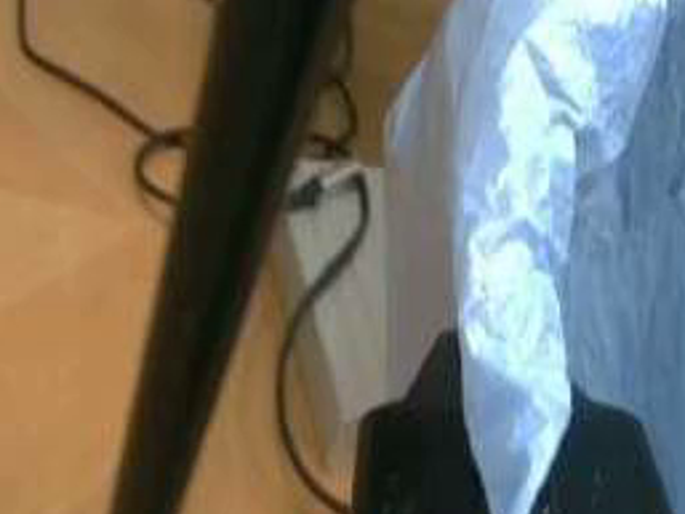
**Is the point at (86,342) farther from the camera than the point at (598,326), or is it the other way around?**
point at (86,342)

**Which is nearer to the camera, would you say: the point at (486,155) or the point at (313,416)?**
point at (486,155)

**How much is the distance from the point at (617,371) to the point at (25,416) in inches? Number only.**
20.8

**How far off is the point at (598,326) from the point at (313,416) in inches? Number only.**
21.0

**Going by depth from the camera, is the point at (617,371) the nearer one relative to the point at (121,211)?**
yes

